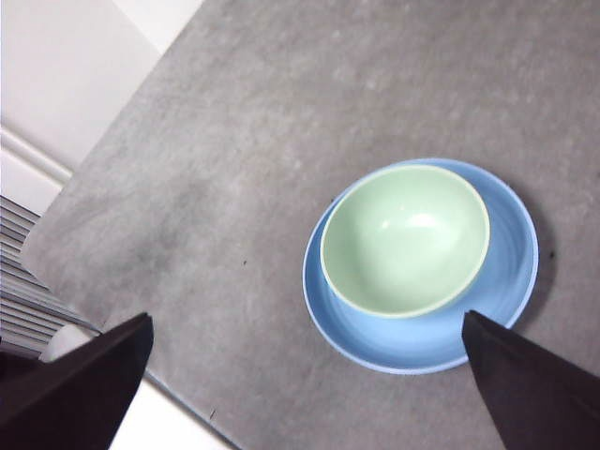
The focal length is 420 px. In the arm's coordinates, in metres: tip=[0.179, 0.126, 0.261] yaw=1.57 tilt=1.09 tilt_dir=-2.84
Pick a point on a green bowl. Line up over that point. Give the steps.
Green bowl: at (405, 243)
Going straight down, the gripper lands at: (480, 449)
Offset right in the image ≈ -0.025 m
Offset up in the image ≈ 0.172 m
Image right, in the arm's axes = (cos(yaw), sin(yaw)) = (cos(1.57), sin(1.57)) = (0.001, 1.000)
Image up, in the arm's axes = (-sin(yaw), cos(yaw)) = (-1.000, 0.001)
Move = offset right × image right + offset up × image up = -0.025 × (0.001, 1.000) + 0.172 × (-1.000, 0.001) = (-0.172, -0.025) m
New position = tip + move = (0.179, 0.126) + (-0.172, -0.025) = (0.007, 0.101) m
Distance to move = √((-0.172)² + (-0.025)²) = 0.174 m
Lined up to begin with (within 0.02 m)? 0.174 ≥ 0.02, so no
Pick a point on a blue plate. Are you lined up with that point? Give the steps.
Blue plate: at (424, 344)
Going straight down, the gripper lands at: (480, 449)
Offset right in the image ≈ -0.023 m
Offset up in the image ≈ 0.075 m
Image right, in the arm's axes = (cos(yaw), sin(yaw)) = (cos(1.57), sin(1.57)) = (0.001, 1.000)
Image up, in the arm's axes = (-sin(yaw), cos(yaw)) = (-1.000, 0.001)
Move = offset right × image right + offset up × image up = -0.023 × (0.001, 1.000) + 0.075 × (-1.000, 0.001) = (-0.075, -0.023) m
New position = tip + move = (0.179, 0.126) + (-0.075, -0.023) = (0.104, 0.103) m
Distance to move = √((-0.075)² + (-0.023)²) = 0.078 m
Lined up (within 0.02 m)? 0.078 ≥ 0.02, so no
